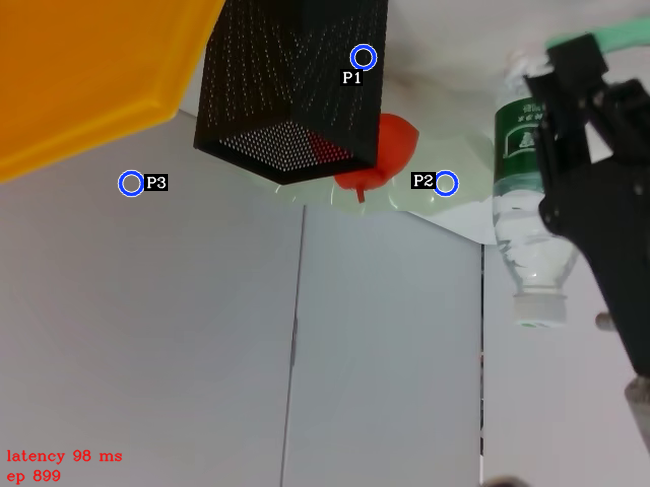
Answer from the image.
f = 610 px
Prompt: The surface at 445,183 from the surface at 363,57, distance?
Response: 25.7 cm.

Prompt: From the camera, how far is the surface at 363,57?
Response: 33.0 cm.

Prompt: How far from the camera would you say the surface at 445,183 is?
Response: 56.6 cm.

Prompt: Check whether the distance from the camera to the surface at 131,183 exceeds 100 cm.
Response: No.

